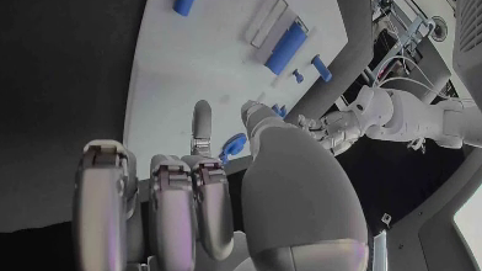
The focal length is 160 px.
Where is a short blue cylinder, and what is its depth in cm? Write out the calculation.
Pixel: (294, 37)
Edge pixels: (270, 70), (301, 27)
Size in the image = sqrt((301 - 270)^2 + (70 - 27)^2) = 53 px
Physical size ≈ 5.9 cm
Depth = focal length * physical size / size in the image = 160 * 5.9 / 53 = 17.8 cm
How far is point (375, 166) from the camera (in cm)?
189.2
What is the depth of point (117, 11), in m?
0.10
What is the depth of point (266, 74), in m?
0.25
